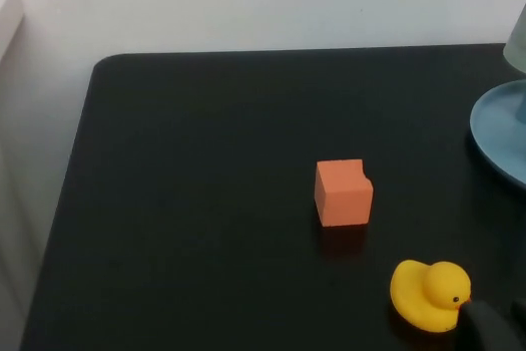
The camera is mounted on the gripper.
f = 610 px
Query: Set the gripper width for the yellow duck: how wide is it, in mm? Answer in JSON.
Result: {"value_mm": 52}
